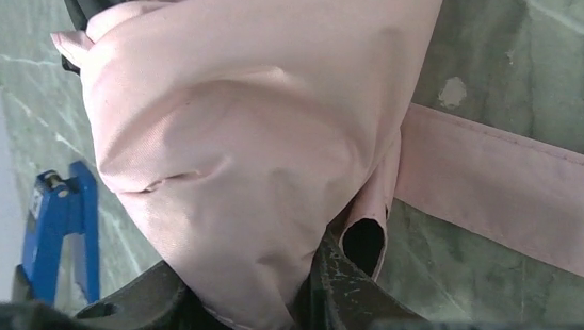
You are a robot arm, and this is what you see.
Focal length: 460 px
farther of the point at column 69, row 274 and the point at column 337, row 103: point at column 69, row 274
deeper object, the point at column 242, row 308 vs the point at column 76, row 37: point at column 76, row 37
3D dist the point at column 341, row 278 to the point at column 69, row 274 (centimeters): 34
